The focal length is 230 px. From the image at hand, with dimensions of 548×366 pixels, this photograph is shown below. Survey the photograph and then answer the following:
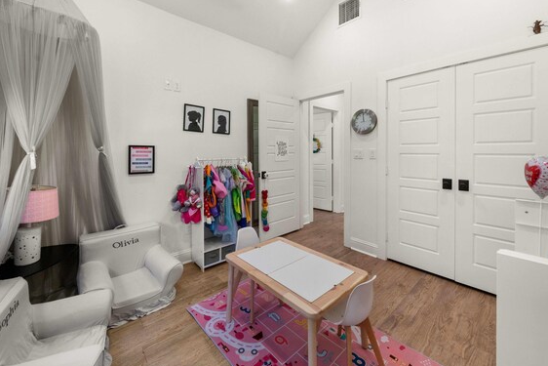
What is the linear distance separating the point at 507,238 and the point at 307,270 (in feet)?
6.58

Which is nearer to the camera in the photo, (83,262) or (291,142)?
(83,262)

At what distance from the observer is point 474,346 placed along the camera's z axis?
5.49 ft

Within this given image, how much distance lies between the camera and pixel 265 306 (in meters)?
2.13

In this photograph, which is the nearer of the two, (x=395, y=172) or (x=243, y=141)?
(x=395, y=172)

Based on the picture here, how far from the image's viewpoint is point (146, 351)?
5.47 feet

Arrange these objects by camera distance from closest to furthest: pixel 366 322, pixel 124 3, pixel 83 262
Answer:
pixel 366 322 < pixel 83 262 < pixel 124 3

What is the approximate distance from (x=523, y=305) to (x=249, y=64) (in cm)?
366

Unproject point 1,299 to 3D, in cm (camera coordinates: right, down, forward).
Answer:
(-140, 59, 124)

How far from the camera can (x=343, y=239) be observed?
3637mm

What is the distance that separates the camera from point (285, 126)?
369cm

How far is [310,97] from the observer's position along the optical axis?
12.1ft

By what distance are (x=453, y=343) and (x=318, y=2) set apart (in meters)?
4.03

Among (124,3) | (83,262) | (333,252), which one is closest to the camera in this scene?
(83,262)

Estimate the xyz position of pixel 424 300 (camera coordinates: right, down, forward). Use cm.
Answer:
(140, 108, 221)

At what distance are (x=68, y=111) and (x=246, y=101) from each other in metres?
2.07

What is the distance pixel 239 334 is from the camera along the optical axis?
71.2 inches

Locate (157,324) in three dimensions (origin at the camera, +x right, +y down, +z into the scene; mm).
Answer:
(-926, 1120, 1918)

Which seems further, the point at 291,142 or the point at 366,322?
the point at 291,142

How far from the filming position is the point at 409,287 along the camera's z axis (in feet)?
7.89

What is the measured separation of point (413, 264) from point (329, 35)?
3253mm

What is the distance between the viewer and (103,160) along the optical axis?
6.88 feet

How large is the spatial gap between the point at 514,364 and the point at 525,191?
158 cm
